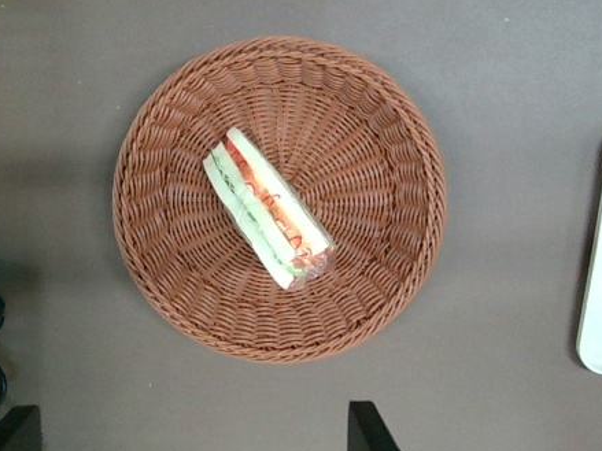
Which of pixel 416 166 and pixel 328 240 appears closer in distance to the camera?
pixel 328 240

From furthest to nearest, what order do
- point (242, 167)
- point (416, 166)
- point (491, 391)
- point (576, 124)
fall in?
point (491, 391) → point (576, 124) → point (416, 166) → point (242, 167)

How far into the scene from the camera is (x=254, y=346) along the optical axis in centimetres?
50.9

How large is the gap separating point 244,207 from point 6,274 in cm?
27.7

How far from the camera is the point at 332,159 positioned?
0.497m

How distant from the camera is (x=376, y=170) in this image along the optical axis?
1.664 feet

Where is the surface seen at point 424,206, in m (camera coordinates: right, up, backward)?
(0.110, 0.018, -0.483)

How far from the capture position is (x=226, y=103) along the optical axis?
1.584ft

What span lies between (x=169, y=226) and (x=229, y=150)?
104 millimetres

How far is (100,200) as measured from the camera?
51.2 centimetres

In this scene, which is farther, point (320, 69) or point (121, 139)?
point (121, 139)

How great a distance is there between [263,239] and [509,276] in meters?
0.281

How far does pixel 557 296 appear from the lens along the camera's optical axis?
1.853 ft

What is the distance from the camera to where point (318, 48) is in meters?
0.435

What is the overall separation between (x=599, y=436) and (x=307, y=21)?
21.26 inches

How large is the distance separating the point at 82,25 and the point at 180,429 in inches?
16.76

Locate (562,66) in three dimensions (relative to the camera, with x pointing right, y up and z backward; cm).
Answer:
(24.7, 15.1, -50.8)

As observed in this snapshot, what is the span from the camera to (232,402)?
0.574 metres

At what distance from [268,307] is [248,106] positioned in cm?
19.9

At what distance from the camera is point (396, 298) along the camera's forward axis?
0.496 m

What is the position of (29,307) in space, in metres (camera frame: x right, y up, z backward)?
(-0.280, -0.085, -0.536)

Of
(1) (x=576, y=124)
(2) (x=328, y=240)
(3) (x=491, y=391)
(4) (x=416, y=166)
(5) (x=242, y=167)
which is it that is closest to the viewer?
(2) (x=328, y=240)

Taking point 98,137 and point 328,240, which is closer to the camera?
point 328,240
